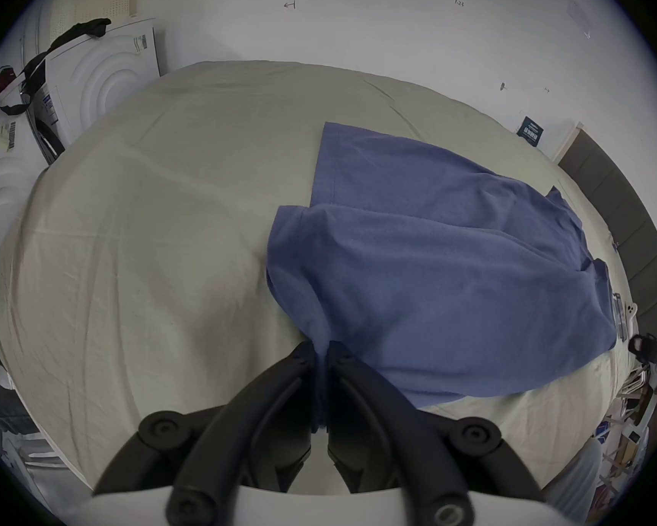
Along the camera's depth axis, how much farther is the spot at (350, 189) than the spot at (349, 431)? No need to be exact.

around 12 centimeters

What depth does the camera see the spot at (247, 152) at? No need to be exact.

around 20 centimeters

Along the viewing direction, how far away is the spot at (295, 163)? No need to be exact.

around 20 centimeters

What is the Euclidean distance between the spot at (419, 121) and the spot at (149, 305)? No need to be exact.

around 47 centimeters

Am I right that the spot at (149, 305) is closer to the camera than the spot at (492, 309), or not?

yes

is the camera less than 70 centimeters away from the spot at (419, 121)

yes

